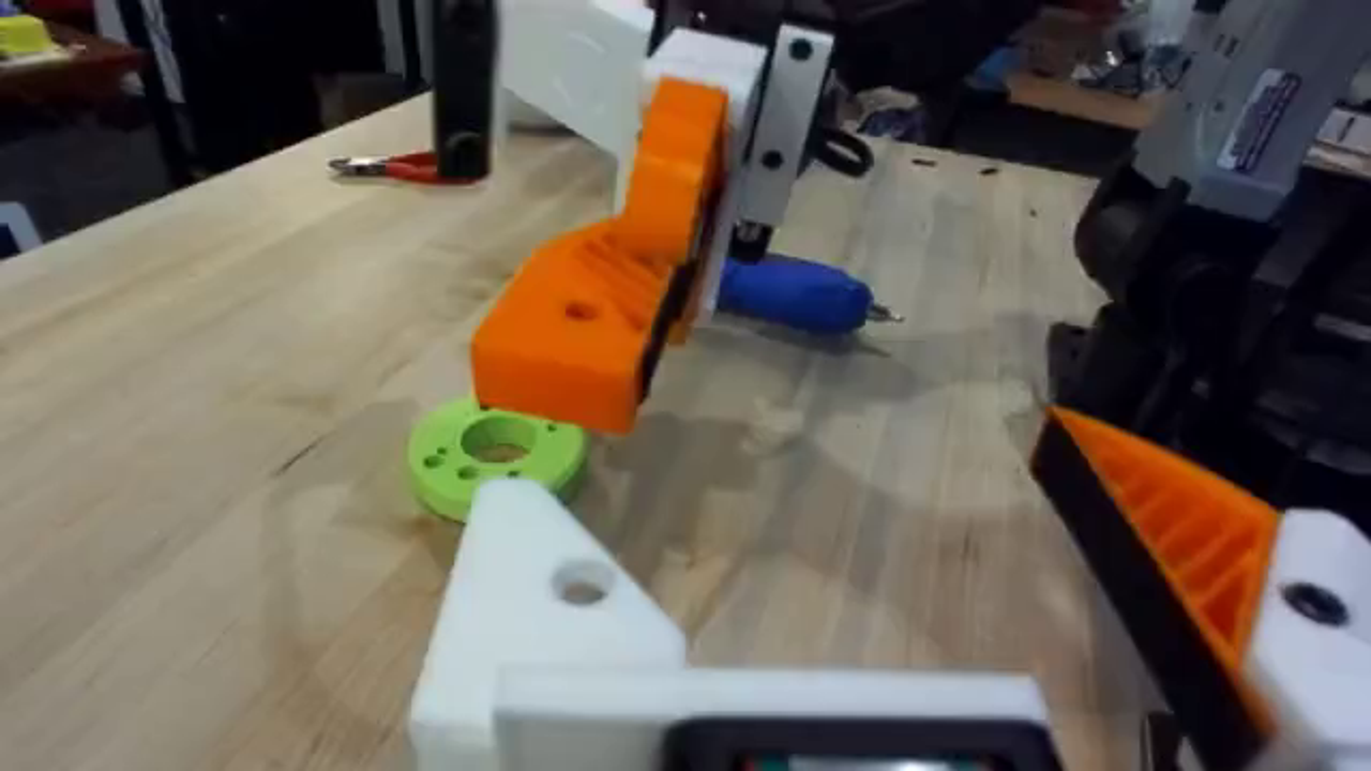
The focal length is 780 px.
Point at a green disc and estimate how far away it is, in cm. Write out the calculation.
Location: (478, 446)
Opposite edges: (410, 445), (573, 488)
Apparent size = sqrt((573 - 410)^2 + (488 - 445)^2) = 169 px
Real size ≈ 8.5 cm
Distance from the camera = focal length * real size / apparent size = 780 * 8.5 / 169 = 39.2 cm
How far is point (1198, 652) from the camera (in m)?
0.138
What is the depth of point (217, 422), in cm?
42.2
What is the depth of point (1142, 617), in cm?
16.8
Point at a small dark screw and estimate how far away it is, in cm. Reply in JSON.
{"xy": [1316, 602], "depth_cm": 13.8}
